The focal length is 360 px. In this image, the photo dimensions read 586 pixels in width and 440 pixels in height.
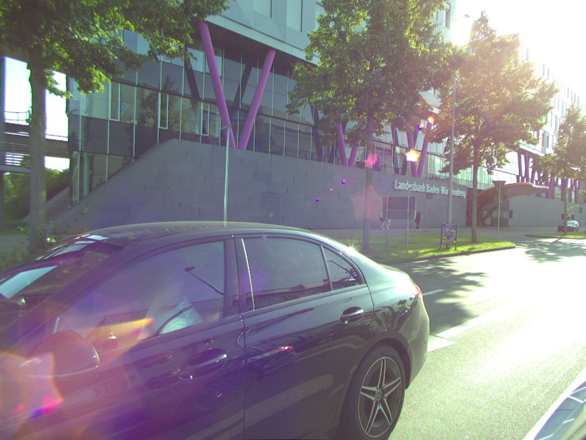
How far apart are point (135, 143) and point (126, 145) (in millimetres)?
464

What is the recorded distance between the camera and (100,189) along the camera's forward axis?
60.1 ft

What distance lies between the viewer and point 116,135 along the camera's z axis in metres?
20.0

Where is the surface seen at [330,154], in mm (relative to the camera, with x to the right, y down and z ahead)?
(3084, -5238, 30319)

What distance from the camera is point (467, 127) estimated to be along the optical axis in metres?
19.5

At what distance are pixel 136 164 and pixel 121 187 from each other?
145 centimetres

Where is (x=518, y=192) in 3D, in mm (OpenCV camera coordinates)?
(30417, -3535, 49503)

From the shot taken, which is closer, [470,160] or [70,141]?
[70,141]

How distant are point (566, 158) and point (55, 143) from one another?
153 ft

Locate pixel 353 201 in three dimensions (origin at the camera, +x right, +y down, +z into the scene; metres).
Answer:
(5.01, -1.46, 30.00)

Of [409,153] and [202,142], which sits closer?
[202,142]

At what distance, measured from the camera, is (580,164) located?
33121mm

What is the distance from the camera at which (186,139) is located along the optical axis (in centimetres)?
2244

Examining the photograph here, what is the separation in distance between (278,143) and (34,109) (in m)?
20.6

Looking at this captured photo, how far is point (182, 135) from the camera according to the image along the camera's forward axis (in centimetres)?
2233

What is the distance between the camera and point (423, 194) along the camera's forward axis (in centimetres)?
3701

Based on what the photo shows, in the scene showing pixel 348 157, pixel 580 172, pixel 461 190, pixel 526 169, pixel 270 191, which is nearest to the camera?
pixel 270 191

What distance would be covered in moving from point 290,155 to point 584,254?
18.6 metres

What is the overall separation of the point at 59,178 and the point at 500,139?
111 ft

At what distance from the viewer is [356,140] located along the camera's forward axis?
55.6 feet

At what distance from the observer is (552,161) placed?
111 feet

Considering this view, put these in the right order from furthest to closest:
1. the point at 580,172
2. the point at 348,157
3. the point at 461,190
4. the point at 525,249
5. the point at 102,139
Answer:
the point at 461,190 → the point at 580,172 → the point at 348,157 → the point at 102,139 → the point at 525,249

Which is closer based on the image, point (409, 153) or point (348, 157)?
point (348, 157)
